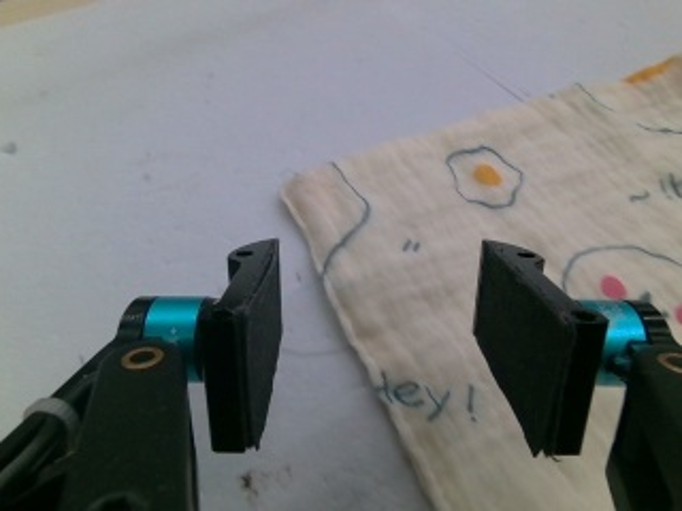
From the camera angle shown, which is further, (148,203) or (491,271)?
(148,203)

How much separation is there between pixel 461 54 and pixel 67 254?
18.5cm

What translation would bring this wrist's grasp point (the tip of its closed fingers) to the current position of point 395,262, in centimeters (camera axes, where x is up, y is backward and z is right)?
(0.5, -3.6, 0.9)

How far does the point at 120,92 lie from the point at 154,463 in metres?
0.19

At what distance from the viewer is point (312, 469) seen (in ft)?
0.38

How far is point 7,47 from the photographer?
215 millimetres

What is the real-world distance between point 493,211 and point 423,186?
1.03 inches

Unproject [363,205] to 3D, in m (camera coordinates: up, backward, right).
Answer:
(0.018, -0.163, 0.008)

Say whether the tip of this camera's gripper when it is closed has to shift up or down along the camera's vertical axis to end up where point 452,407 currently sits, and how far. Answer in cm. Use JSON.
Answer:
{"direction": "down", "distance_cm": 3.3}

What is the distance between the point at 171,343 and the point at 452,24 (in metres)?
0.22

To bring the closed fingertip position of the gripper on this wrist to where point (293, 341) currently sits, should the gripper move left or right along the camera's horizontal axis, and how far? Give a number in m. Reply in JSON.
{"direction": "left", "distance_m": 0.022}

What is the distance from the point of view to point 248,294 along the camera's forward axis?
77 mm

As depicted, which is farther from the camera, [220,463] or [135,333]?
[220,463]

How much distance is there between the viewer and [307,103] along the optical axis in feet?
0.64

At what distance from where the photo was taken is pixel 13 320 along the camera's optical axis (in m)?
0.14

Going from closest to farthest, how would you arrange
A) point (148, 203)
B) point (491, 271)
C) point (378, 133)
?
point (491, 271)
point (148, 203)
point (378, 133)

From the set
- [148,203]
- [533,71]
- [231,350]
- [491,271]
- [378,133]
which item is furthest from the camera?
[533,71]

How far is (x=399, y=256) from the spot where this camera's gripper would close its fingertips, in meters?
0.04

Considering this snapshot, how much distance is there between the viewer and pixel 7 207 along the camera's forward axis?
0.16m

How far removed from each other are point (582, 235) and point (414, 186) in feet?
0.19

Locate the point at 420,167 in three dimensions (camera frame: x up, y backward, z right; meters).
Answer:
(0.033, -0.174, 0.030)

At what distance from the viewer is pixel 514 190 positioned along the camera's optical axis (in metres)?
0.17

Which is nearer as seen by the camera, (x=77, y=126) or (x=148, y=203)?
(x=148, y=203)

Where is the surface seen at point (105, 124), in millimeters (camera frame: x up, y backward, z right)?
(53, -186, -96)

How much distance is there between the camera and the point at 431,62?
0.21m

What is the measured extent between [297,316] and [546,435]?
80mm

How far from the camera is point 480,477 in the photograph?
0.376 ft
